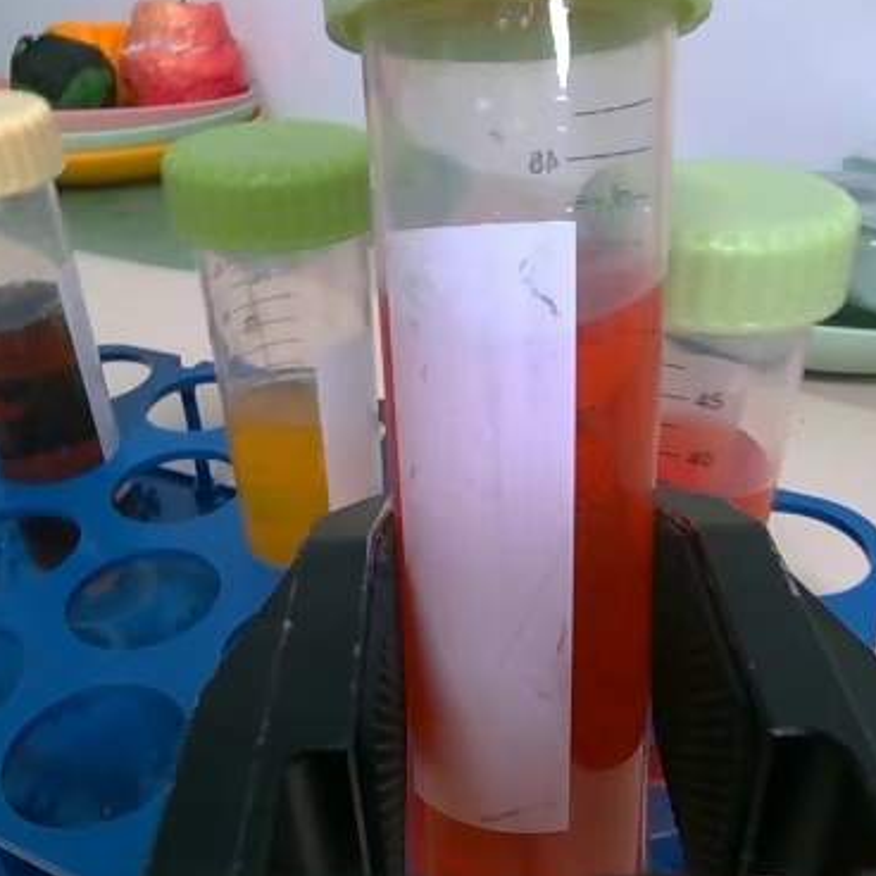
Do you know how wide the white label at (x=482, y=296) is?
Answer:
1.5 cm or so.
